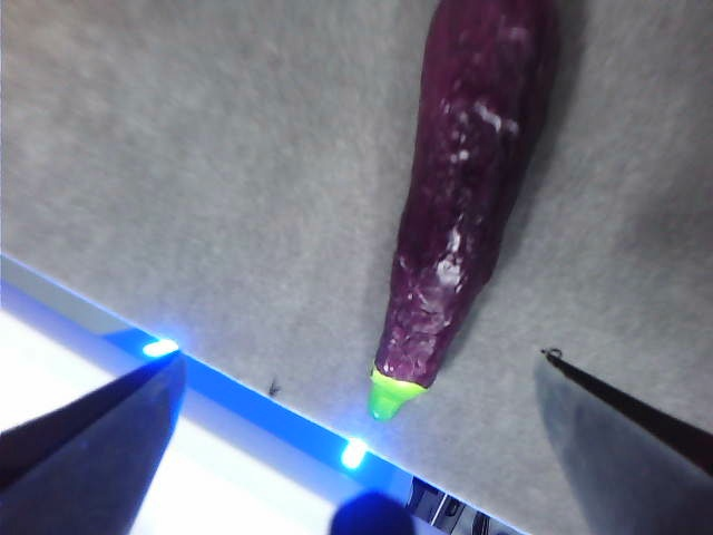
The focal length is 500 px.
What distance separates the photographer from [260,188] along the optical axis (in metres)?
0.22

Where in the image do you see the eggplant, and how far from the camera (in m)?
(474, 191), 0.156 m

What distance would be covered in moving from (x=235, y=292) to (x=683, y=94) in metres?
0.19

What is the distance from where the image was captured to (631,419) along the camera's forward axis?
97 millimetres

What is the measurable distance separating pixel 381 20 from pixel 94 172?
0.498ft

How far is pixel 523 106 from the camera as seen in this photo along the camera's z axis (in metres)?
0.15

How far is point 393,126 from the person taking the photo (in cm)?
19.5

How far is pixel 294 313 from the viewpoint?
0.724 ft

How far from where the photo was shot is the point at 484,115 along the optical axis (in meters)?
0.15

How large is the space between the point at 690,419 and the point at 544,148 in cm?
11.0

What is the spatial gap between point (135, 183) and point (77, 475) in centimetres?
17.9

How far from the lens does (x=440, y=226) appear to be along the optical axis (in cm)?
16.0

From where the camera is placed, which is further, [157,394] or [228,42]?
[228,42]

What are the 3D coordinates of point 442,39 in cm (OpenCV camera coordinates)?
(2.4, -7.0, 15.7)

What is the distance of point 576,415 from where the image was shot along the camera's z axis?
107 mm

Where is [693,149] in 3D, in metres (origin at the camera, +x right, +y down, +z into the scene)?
(0.109, -0.038, 0.167)

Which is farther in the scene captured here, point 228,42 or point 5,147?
point 5,147
